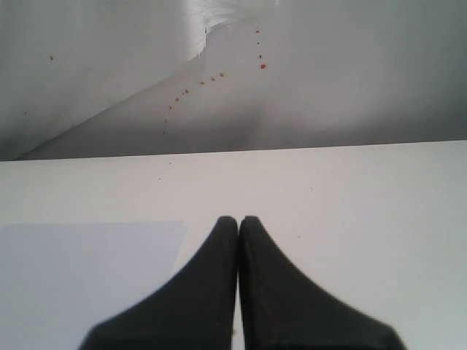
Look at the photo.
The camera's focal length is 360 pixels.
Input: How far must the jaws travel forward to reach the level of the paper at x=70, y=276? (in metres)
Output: 0.288
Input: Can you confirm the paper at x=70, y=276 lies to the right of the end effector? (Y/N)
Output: N.
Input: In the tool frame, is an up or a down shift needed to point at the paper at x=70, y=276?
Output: down
